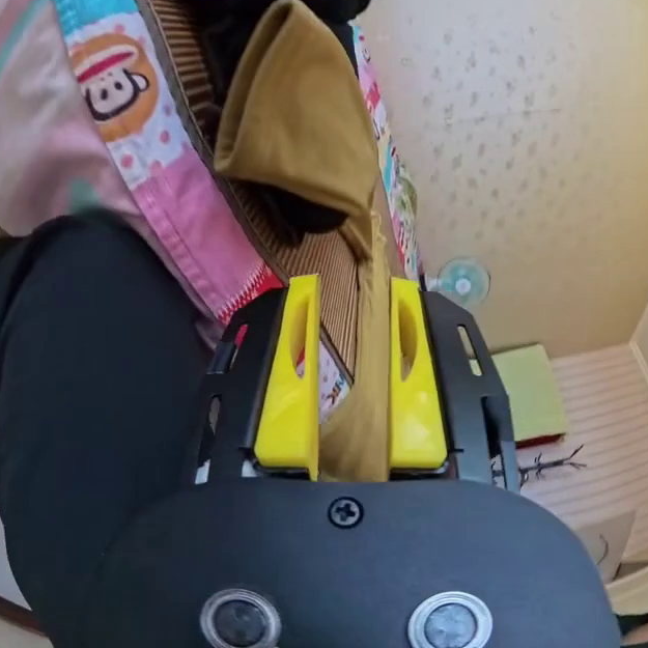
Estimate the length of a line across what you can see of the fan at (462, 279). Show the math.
Physical size ≈ 40.8 cm
Edge pixels: (440, 269), (488, 292)
Size in pixels = sqrt((488 - 440)^2 + (292 - 269)^2) = 53 px
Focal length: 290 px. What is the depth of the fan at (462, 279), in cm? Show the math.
Distance = focal length * physical size / size in pixels = 290 * 40.8 / 53 = 223.2 cm
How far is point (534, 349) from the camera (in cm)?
282.4
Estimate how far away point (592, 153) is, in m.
1.633
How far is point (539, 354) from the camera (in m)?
2.761
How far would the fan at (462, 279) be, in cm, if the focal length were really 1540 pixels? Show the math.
Distance = focal length * physical size / size in pixels = 1540 * 40.8 / 53 = 1185.5 cm
